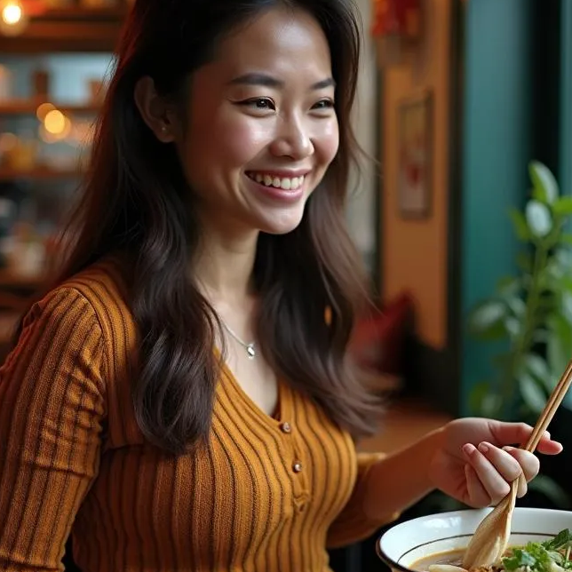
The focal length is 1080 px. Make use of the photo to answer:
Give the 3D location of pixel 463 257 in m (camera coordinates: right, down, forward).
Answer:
(0.47, -0.08, 2.84)

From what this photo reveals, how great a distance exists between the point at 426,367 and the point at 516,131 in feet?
2.44

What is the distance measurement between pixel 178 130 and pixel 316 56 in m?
0.21

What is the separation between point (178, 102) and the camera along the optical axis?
1468mm

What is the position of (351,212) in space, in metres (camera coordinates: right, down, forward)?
(0.27, -0.30, 4.46)

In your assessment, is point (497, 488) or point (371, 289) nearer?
point (497, 488)

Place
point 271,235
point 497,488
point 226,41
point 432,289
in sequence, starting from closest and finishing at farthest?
point 497,488, point 226,41, point 271,235, point 432,289

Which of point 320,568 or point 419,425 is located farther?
point 419,425

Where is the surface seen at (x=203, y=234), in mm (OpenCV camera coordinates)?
(-117, -74, 1539)

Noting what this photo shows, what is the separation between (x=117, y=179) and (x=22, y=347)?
288mm

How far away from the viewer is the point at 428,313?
319 cm

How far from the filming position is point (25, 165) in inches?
275

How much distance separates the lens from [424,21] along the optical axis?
3.17m

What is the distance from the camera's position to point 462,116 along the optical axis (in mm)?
2823

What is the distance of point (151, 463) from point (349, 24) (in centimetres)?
68

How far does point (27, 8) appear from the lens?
5.49m

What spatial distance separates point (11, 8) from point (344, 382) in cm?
419

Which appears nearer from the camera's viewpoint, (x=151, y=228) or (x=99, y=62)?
(x=151, y=228)

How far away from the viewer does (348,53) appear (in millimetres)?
1570

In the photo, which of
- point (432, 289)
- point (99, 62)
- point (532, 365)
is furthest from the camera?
point (99, 62)

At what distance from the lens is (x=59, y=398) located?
1277mm

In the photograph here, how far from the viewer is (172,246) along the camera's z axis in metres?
1.46

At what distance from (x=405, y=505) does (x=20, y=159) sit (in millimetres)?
5852
